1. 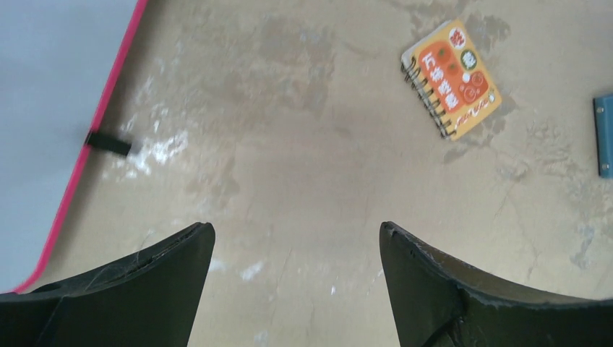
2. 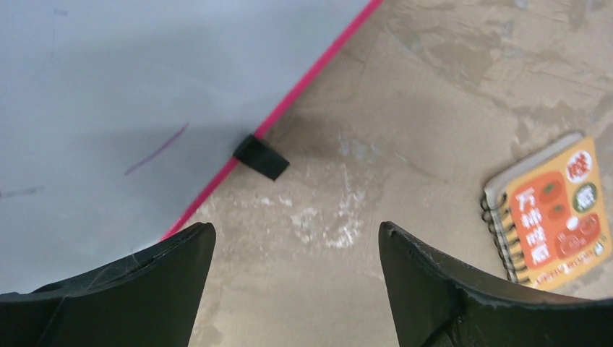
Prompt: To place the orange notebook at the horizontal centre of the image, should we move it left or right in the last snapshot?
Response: left

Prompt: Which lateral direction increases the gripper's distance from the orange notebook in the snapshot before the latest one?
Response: left

